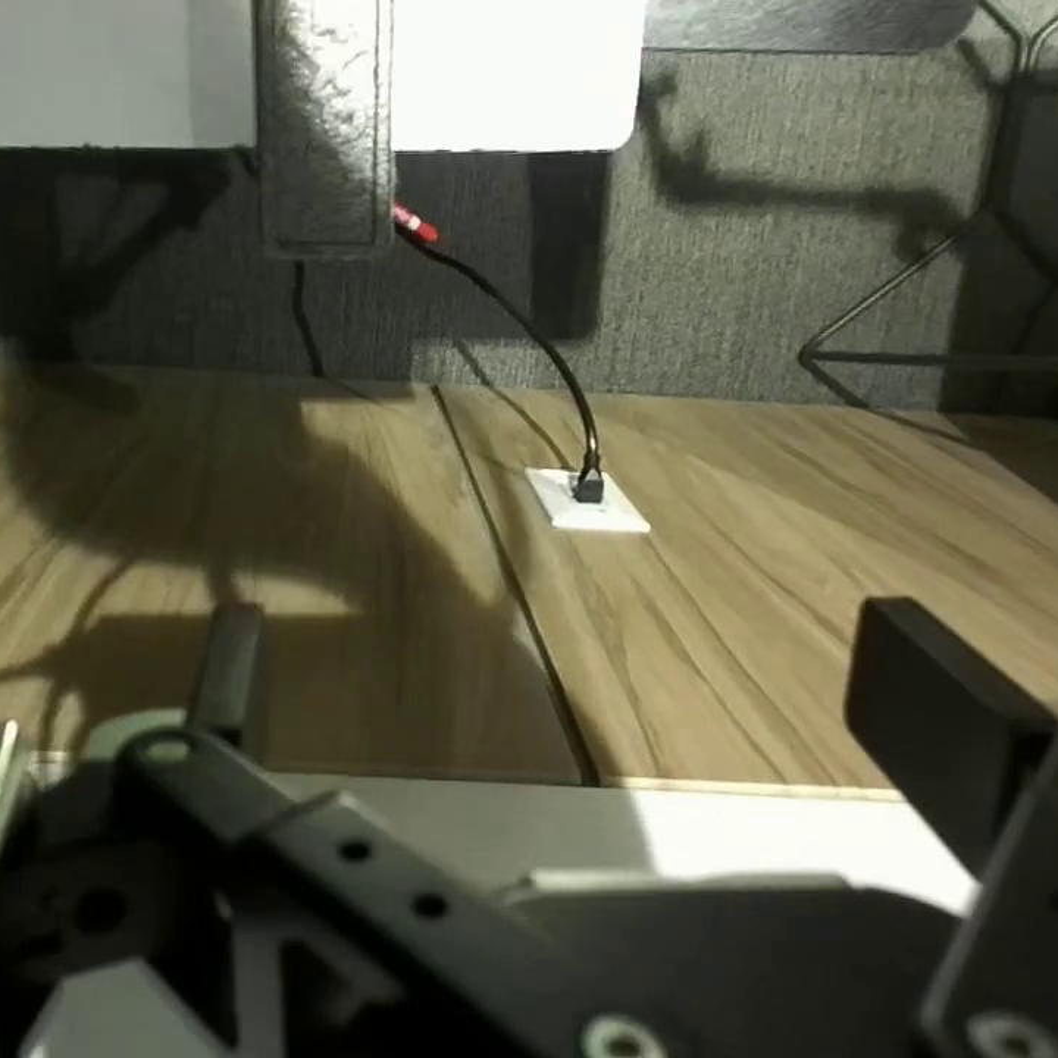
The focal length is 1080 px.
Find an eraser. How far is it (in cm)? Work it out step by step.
Position in the image: (325, 138)
Opposite edges: (261, 130), (389, 129)
Span in the image = sqrt((389 - 261)^2 + (130 - 129)^2) = 128 px
Real span ≈ 4.7 cm
Distance = focal length * real span / span in the image = 1080 * 4.7 / 128 = 39.7 cm
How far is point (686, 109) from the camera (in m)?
1.258
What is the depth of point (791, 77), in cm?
125.1
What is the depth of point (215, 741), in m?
0.115
